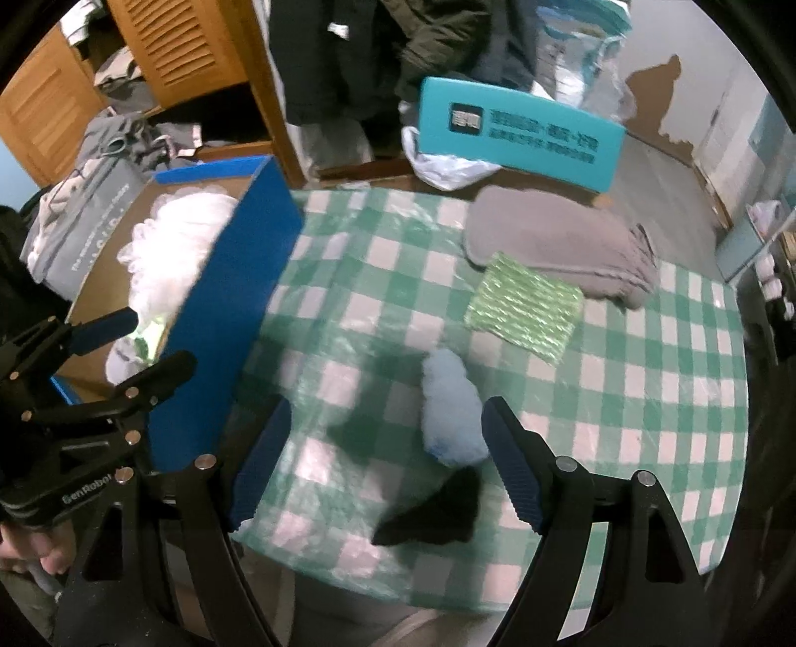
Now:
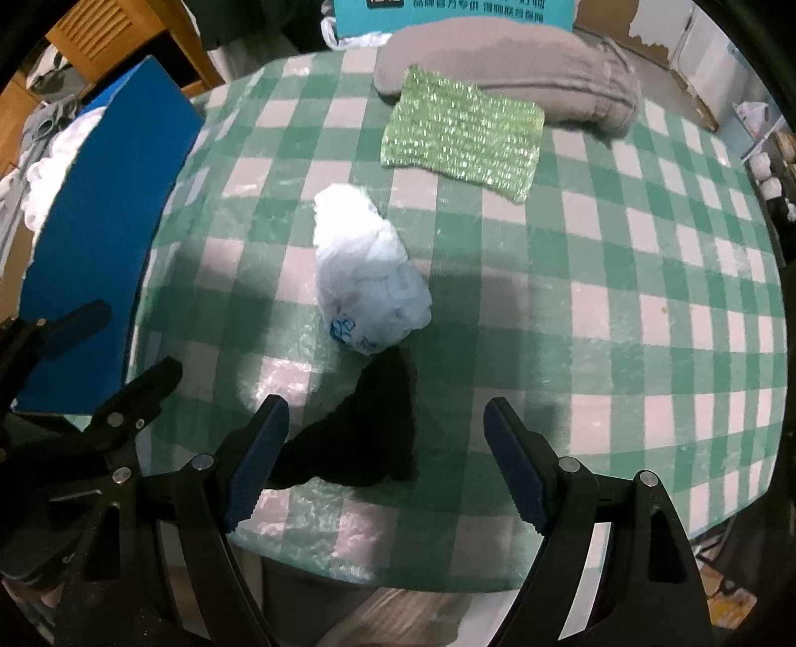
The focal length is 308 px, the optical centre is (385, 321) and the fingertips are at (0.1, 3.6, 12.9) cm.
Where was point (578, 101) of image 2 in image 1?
[609, 285]
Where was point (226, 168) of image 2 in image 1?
[342, 298]
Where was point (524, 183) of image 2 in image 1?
[558, 351]
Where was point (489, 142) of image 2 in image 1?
[542, 320]
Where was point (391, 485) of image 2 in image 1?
[456, 545]
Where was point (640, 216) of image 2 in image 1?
[635, 369]
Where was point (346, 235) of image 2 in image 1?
[447, 390]
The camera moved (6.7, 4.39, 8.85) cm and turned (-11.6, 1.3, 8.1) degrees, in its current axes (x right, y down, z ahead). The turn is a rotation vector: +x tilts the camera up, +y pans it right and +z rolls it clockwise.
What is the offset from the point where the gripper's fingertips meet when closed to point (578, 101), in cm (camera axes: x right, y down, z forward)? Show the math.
In image 1: (609, 285)
Lens distortion: too large to triangulate
Depth by eye ≈ 14.5 cm
Right of the camera ≈ 13.9 cm
Down from the camera ≈ -15.9 cm
From the fingertips = (right, down, depth) - fingertips = (13.9, -15.9, 14.5) - (0.1, 3.6, 12.9) = (13.8, -19.5, 1.6) cm
Would the fingertips close on that exact spot? no
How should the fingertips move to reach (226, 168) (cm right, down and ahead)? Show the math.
In image 1: (342, 298)
Lens distortion: too large to triangulate
Depth by eye ≈ 18.9 cm
Right of the camera ≈ -12.1 cm
Down from the camera ≈ -11.6 cm
From the fingertips = (right, down, depth) - fingertips = (-12.1, -11.6, 18.9) - (0.1, 3.6, 12.9) = (-12.2, -15.2, 6.0) cm
Would the fingertips close on that exact spot? no
